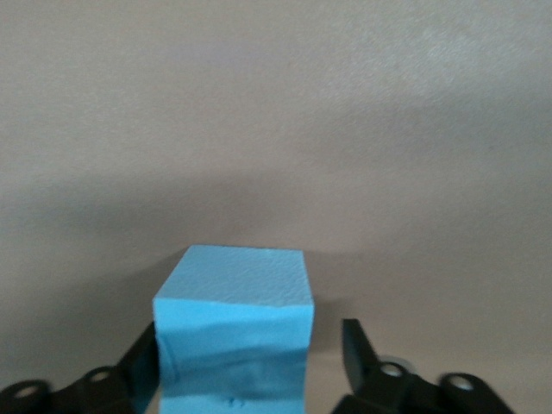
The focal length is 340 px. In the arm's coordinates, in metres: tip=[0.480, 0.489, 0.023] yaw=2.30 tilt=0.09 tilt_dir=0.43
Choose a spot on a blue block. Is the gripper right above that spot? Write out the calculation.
Blue block: at (234, 332)
Spot straight below the gripper: (256, 329)
Error right in the image: about -0.005 m
Error up in the image: about 0.021 m
Image right, in the arm's axes = (cos(yaw), sin(yaw)) = (cos(2.30), sin(2.30)) = (-0.666, 0.746)
Image up, in the arm's axes = (-sin(yaw), cos(yaw)) = (-0.746, -0.666)
Move = error right * image right + error up * image up = -0.005 * (-0.666, 0.746) + 0.021 * (-0.746, -0.666) = (-0.012, -0.018) m
Target = tip + move = (0.480, 0.489) + (-0.012, -0.018) = (0.468, 0.471) m
Length of the move = sqrt((-0.012)^2 + (-0.018)^2) = 0.022 m
Lined up (within 0.02 m)? 0.022 >= 0.02, so no
